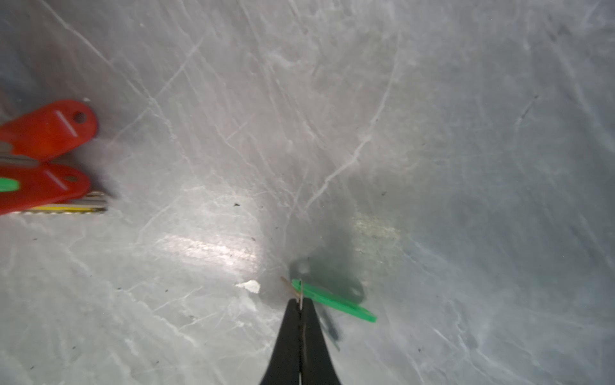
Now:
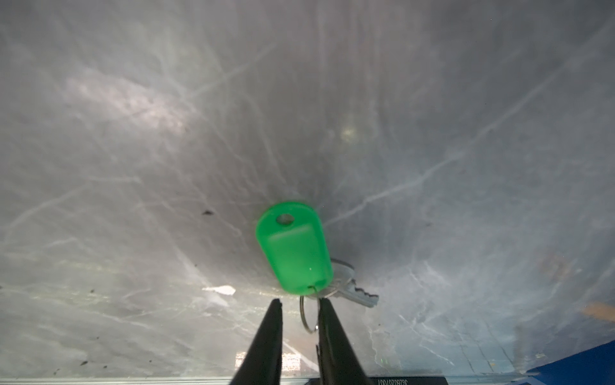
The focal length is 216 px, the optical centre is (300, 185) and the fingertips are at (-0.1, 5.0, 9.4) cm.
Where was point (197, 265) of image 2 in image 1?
[232, 255]
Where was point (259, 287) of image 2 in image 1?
[277, 282]
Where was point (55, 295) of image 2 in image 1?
[145, 297]
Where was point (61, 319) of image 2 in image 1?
[141, 329]
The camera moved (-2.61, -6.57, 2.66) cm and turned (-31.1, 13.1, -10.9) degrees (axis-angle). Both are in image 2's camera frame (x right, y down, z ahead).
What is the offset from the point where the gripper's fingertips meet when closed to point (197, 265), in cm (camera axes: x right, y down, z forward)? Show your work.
In image 1: (232, 255)
Lens distortion: small
With the camera's turn undone = (232, 255) rotated by (31.1, -13.1, 10.9) degrees = (171, 115)
Disparity in y = 115 - 265 = -150 px
Pixels from centre = 115 - 185 = -70 px
Depth = (focal length × move down - pixels from centre × move ahead) / disparity = (216 × (-6.57) - (-70) × 2.66) / (-150) = (-1419.12 - (-186.2)) / (-150) = -1232.92 / (-150) = 8.2 cm
Right of the camera ≈ -3.9 cm
Down from the camera ≈ 2.8 cm
From the fingertips = (right, down, depth) - fingertips = (-3.9, 2.8, 8.2) - (-0.1, 5.0, 9.4) = (-3.8, -2.2, -1.2) cm
Would the fingertips close on that exact spot? no
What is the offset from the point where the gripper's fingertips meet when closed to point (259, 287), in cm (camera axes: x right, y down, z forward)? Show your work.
In image 1: (277, 282)
Lens distortion: small
With the camera's turn undone = (277, 282) rotated by (31.1, -13.1, 10.9) degrees = (221, 150)
Disparity in y = 150 - 287 = -137 px
Pixels from centre = 150 - 185 = -35 px
Depth = (focal length × move down - pixels from centre × move ahead) / disparity = (216 × (-6.57) - (-35) × 2.66) / (-137) = (-1419.12 - (-93.1)) / (-137) = -1326.02 / (-137) = 9.7 cm
Right of the camera ≈ -1.8 cm
Down from the camera ≈ 4.3 cm
From the fingertips = (right, down, depth) - fingertips = (-1.8, 4.3, 9.7) - (-0.1, 5.0, 9.4) = (-1.7, -0.7, 0.3) cm
Would the fingertips close on that exact spot? maybe
